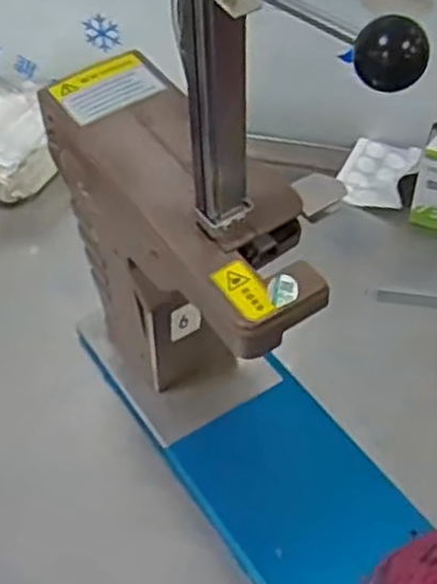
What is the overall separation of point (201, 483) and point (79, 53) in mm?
629

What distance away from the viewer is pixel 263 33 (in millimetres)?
851

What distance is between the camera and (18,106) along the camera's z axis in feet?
3.334

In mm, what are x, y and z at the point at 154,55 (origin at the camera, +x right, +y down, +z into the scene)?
(-86, -316, 1016)

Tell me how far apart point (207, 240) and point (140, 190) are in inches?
4.32

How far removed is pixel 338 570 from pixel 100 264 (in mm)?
338

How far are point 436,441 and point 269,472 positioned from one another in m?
0.179

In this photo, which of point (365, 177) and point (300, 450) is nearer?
point (300, 450)

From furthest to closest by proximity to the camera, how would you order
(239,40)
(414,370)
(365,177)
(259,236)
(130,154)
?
1. (365,177)
2. (414,370)
3. (130,154)
4. (259,236)
5. (239,40)

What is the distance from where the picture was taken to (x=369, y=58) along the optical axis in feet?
1.292

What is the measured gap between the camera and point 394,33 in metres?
0.387

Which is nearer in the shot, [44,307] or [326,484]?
[326,484]

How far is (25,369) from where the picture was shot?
1023mm

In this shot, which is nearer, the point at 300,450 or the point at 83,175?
the point at 83,175

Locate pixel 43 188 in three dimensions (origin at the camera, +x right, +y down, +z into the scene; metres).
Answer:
(-0.223, -0.132, 0.972)

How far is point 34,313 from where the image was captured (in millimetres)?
1014

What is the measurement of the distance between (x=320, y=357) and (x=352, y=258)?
0.154m

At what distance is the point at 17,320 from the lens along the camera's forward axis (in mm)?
1007

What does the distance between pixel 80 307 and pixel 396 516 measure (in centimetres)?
51.2

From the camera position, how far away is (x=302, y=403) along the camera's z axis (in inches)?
29.64

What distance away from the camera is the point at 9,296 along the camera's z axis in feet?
3.267

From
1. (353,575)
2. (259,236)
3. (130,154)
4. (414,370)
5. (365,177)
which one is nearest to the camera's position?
(259,236)

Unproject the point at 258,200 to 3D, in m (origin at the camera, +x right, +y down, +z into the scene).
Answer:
(0.026, -0.058, 0.487)
